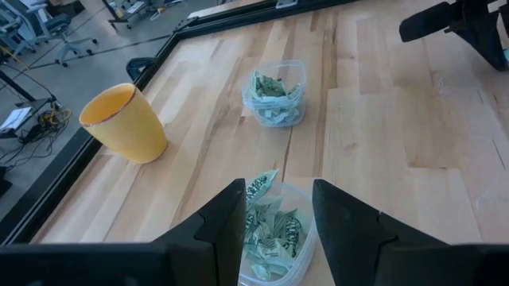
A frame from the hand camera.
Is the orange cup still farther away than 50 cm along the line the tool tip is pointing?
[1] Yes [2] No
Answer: 2
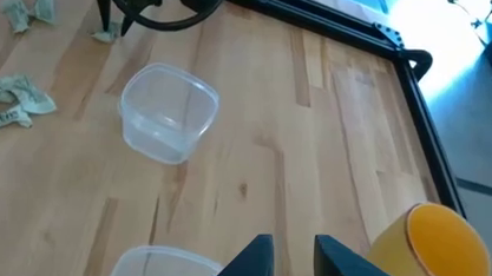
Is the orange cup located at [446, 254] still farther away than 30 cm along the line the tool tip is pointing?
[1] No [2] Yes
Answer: 1
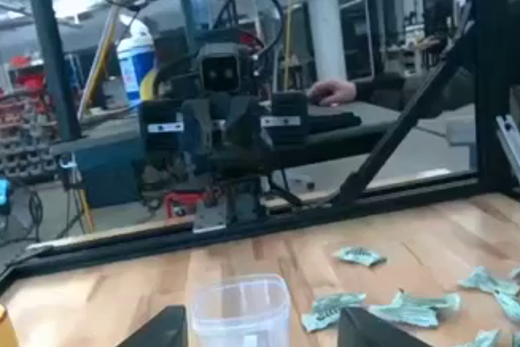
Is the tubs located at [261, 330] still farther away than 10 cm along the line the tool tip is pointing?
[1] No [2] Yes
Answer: 2
